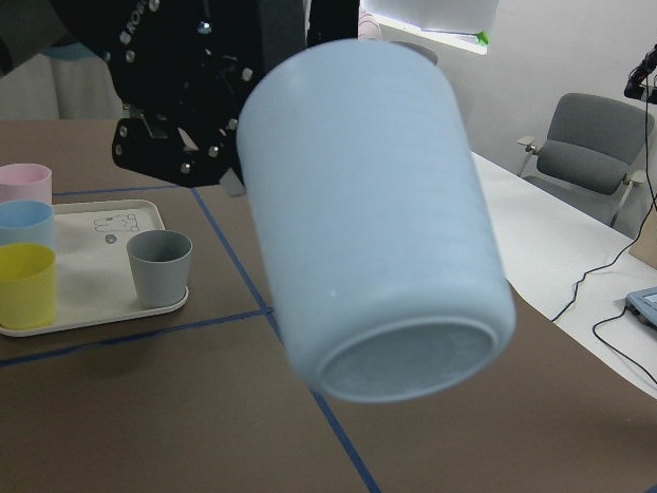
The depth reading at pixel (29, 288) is 53.0 cm.
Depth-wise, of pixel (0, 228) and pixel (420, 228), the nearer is pixel (420, 228).
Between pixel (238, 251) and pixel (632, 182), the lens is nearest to pixel (238, 251).
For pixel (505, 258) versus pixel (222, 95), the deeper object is pixel (505, 258).
